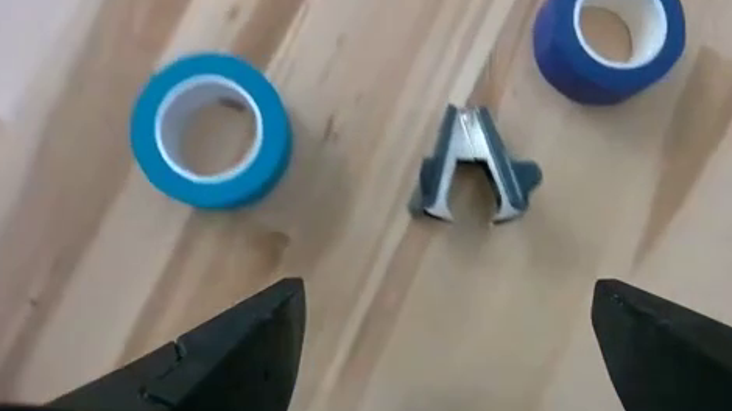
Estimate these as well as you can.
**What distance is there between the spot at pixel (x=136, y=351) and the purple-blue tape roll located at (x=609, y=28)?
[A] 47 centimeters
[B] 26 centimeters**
[B]

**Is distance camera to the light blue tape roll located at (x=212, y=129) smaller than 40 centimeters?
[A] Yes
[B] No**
[A]

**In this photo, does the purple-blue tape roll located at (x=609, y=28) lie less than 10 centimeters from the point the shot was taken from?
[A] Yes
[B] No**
[B]

